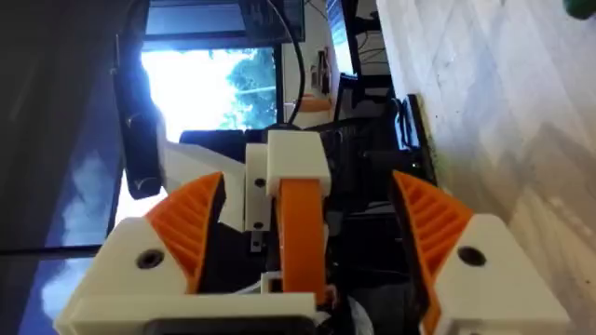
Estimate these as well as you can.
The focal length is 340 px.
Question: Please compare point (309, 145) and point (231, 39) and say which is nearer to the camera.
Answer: point (309, 145)

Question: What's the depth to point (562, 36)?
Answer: approximately 0.193m

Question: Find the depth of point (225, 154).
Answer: approximately 0.332m

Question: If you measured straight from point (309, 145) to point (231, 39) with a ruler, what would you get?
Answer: approximately 3.764m

